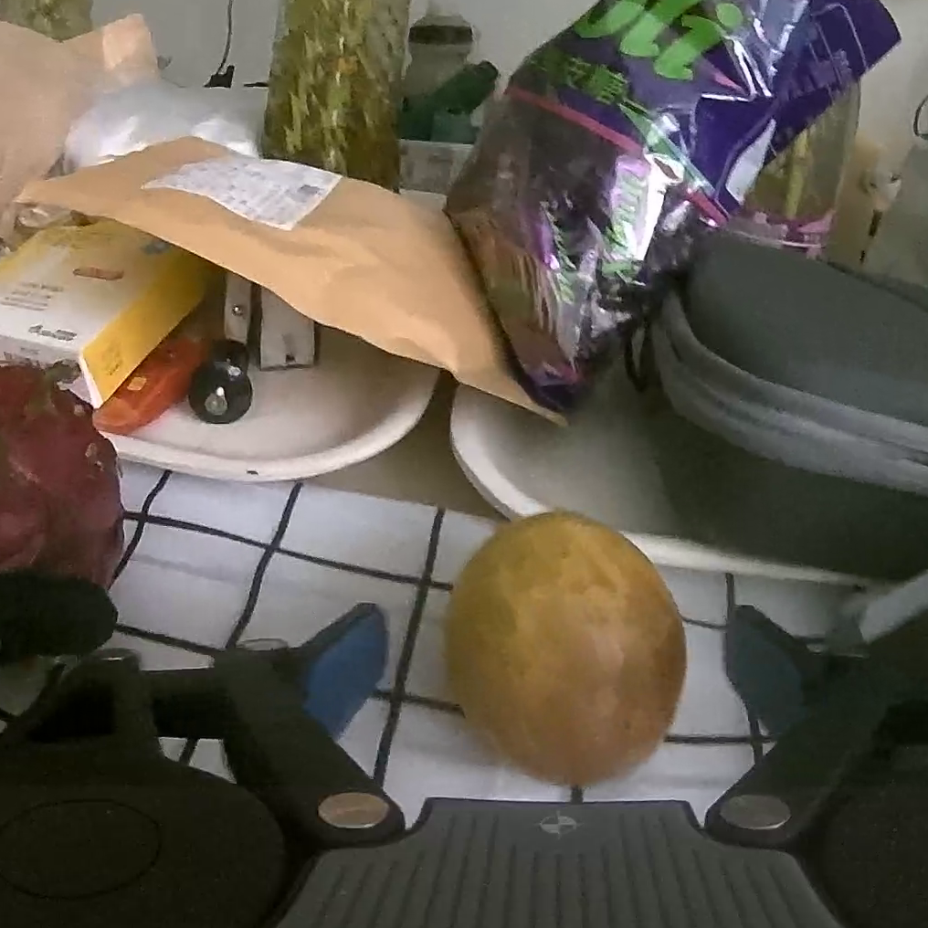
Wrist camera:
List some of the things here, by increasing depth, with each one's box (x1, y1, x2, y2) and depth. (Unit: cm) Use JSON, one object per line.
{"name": "yellow-brown round fruit", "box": [446, 512, 686, 786], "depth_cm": 13.0}
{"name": "brown paper envelope", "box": [20, 139, 554, 419], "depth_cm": 21.8}
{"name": "white tray", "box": [450, 370, 866, 586], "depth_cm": 22.4}

